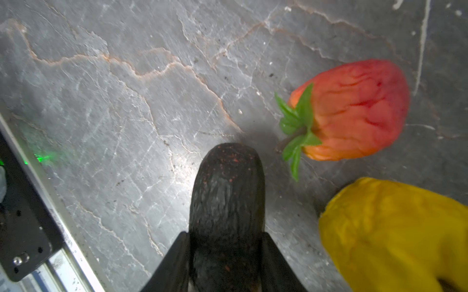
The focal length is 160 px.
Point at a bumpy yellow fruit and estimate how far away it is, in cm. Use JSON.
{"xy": [394, 229], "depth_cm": 6.8}
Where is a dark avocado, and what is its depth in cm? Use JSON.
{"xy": [226, 223], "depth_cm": 7.1}
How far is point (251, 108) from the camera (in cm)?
12.6
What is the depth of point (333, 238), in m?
0.090
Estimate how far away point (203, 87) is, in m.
0.132
